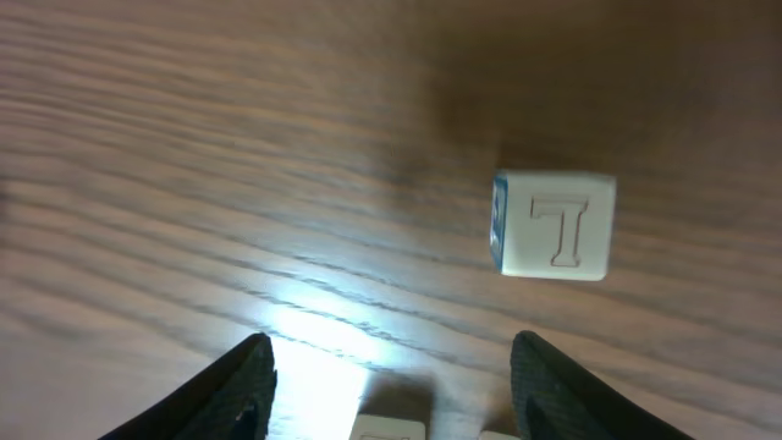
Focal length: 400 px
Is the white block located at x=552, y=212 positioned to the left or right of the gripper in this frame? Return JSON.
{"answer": "right"}
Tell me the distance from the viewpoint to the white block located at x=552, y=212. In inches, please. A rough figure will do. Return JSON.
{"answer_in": 5}
